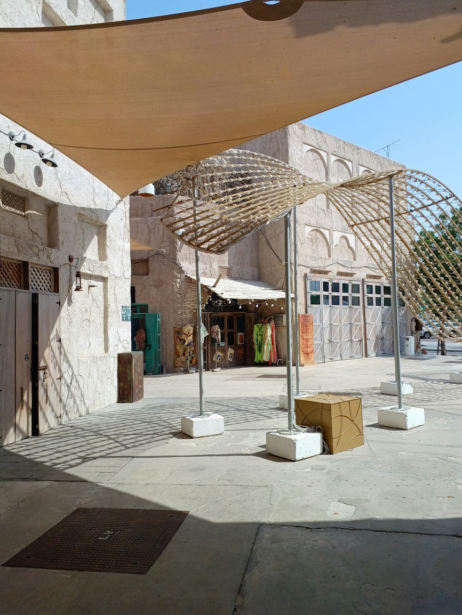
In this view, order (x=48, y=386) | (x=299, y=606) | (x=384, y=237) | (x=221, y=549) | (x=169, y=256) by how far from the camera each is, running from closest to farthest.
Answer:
(x=299, y=606) < (x=221, y=549) < (x=48, y=386) < (x=384, y=237) < (x=169, y=256)

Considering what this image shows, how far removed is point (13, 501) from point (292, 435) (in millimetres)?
2585

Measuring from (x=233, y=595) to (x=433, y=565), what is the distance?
114 cm

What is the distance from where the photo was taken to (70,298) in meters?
7.35

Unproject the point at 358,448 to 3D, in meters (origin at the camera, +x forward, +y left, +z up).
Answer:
(5.10, -1.38, -1.53)

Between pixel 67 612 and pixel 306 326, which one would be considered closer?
pixel 67 612

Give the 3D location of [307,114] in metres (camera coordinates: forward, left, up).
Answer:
(4.26, -0.69, 1.75)

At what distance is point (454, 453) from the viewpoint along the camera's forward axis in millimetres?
4770

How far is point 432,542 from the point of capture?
2918 millimetres

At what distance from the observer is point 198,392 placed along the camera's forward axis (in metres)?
10.2

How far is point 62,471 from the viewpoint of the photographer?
4711 millimetres

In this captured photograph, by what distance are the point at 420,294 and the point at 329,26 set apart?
6644 mm

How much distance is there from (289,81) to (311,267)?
13.3 m

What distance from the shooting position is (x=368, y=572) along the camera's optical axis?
8.54ft

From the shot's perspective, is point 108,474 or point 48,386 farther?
point 48,386

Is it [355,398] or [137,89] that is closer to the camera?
[137,89]

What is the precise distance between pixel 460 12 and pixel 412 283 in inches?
253

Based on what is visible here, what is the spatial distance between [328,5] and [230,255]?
44.3 ft

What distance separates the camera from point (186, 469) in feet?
15.1

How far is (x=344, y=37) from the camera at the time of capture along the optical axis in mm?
3077

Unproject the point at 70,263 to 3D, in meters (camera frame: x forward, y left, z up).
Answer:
(7.28, 2.44, 0.68)

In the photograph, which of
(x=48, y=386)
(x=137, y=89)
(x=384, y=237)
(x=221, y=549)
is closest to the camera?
(x=221, y=549)

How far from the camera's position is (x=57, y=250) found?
696 cm
